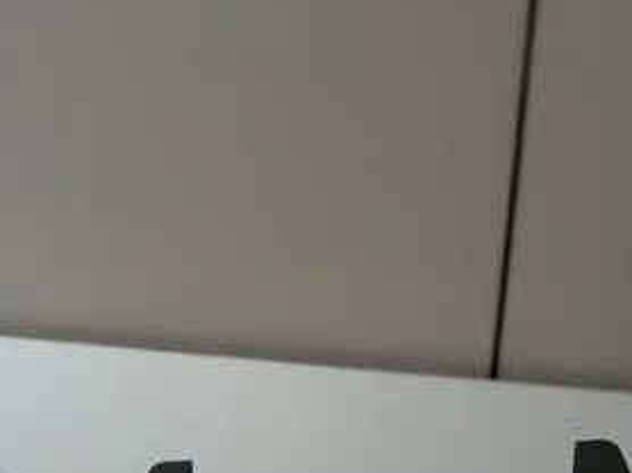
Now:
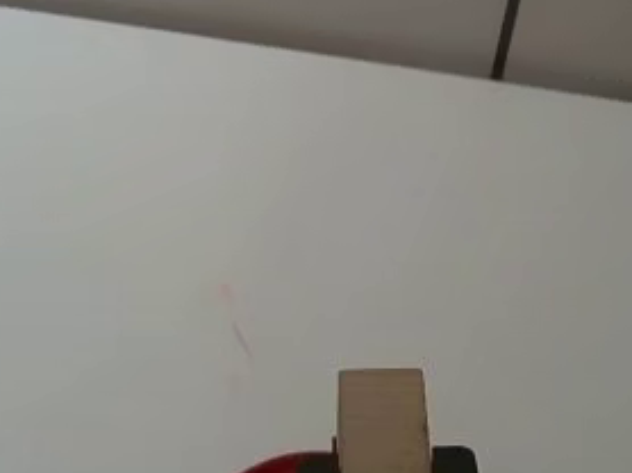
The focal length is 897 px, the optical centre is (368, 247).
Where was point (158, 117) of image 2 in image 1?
[238, 429]
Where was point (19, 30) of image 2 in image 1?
[130, 367]
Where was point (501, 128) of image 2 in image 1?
[500, 418]
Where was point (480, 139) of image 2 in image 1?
[485, 428]
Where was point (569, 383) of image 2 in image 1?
out of view
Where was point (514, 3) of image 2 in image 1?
[503, 317]
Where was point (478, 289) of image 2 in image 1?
out of view
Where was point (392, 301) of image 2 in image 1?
out of view
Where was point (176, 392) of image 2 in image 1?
out of view
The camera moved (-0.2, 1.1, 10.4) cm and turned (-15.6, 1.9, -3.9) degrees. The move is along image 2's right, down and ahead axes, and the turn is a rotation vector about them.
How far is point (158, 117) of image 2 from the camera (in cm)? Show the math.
Match in image 1: (238, 429)
Lens distortion: small
Corrected for the turn = (238, 429) rotated by (15.6, -1.9, 3.9) degrees = (206, 173)
Shift in y = 173 - 117 = 56 px
Pixels from centre = 173 - 247 = -74 px
Depth = (focal length * move down - pixels from centre * move ahead) / shift = (897 * 1.1 - (-74) * 10.4) / 56 = (986.7 - (-769.6)) / 56 = 1756.3 / 56 = 31.4 cm
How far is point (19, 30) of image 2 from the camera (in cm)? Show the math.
Match in image 1: (130, 367)
Lens distortion: small
Corrected for the turn = (130, 367) rotated by (15.6, -1.9, 3.9) degrees = (98, 104)
Shift in x = 98 - 19 = 79 px
Pixels from centre = 98 - 368 = -270 px
Depth = (focal length * move right - pixels from centre * move ahead) / shift = (897 * (-0.2) - (-270) * 10.4) / 79 = (-179.4 - (-2808)) / 79 = 2628.6 / 79 = 33.3 cm
